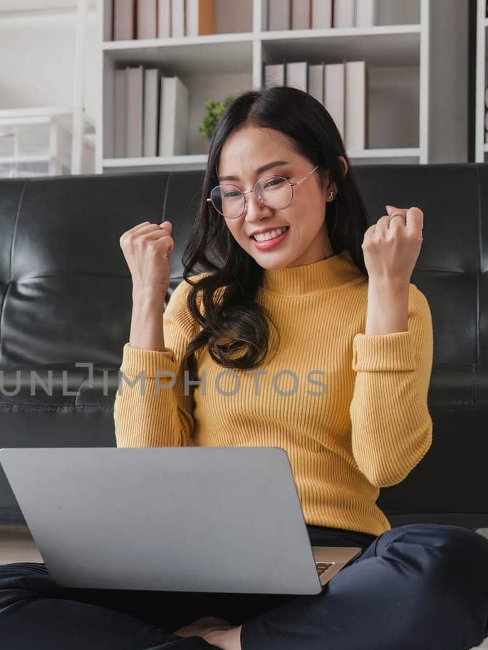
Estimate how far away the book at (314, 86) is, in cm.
279.5
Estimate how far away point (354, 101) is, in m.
2.754
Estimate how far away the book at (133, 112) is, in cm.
290.4
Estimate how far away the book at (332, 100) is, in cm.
277.1
